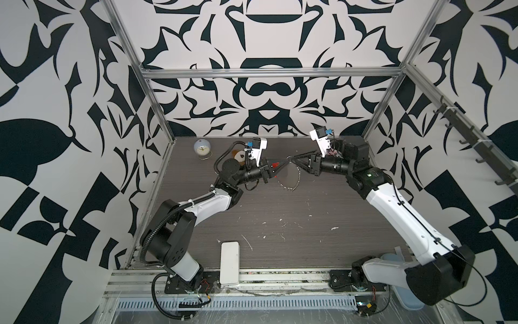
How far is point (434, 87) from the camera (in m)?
0.79
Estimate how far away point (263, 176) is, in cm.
66.6
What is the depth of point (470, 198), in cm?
66.6
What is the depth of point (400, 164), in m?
0.98
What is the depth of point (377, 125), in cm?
118.1
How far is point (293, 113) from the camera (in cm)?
116.2
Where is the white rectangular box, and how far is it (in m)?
(230, 251), 0.780 m
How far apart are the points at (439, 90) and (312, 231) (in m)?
0.74
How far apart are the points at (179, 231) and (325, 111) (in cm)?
100.0
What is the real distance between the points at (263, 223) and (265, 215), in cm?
3.9
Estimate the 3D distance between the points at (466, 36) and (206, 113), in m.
1.11
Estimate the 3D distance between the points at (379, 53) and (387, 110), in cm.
31.3
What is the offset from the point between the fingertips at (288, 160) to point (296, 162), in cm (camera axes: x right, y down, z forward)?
2.5, 0.6, -3.2
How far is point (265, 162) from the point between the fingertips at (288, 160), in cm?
8.9
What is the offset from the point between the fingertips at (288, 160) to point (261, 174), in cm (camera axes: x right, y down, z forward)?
-9.3, 4.6, -4.5
